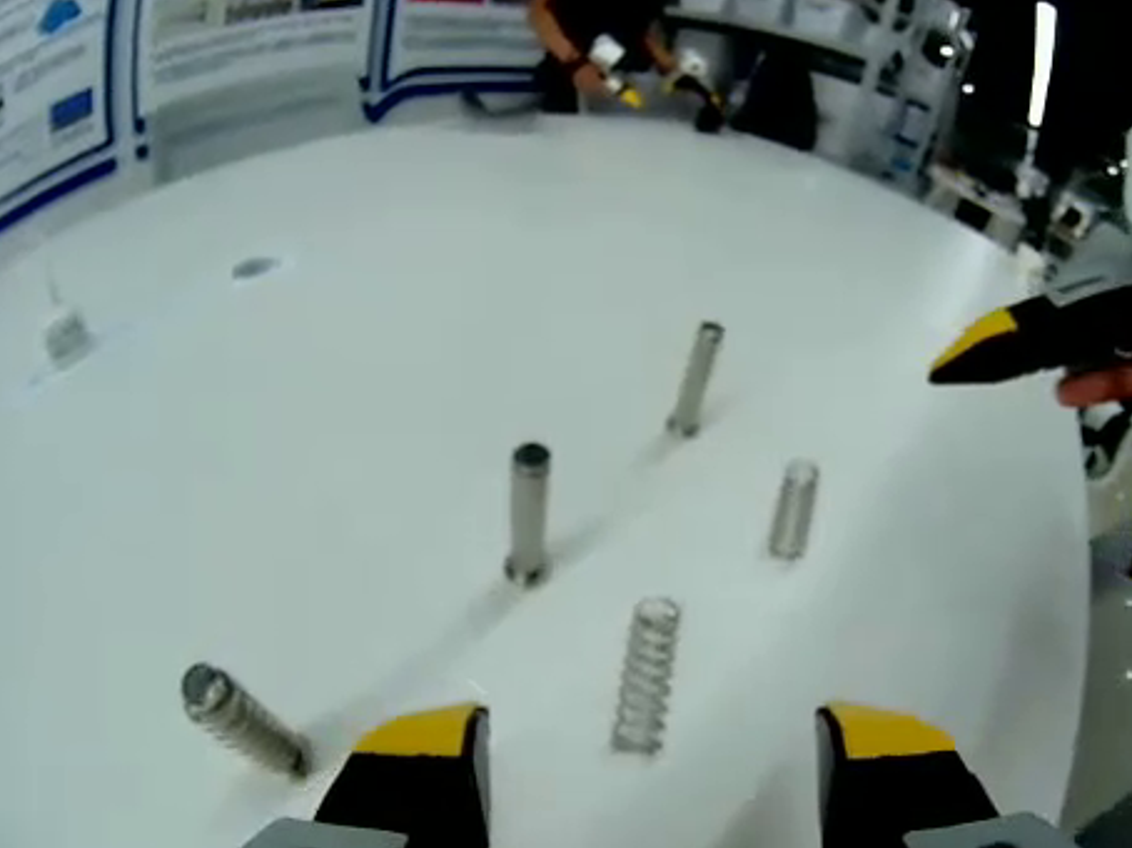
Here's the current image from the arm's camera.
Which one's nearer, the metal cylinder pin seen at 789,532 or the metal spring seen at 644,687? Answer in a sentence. It looks like the metal spring is nearer.
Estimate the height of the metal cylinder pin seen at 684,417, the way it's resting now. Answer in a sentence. I'd say 56 mm.
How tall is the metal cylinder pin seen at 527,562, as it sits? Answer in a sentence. I'd say 58 mm.
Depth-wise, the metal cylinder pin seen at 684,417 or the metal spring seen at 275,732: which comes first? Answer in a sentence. The metal spring is nearer.
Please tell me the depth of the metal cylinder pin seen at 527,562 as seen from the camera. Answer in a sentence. It's about 175 mm away.
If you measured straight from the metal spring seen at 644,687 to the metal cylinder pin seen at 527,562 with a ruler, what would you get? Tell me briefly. Best guess: 57 mm.
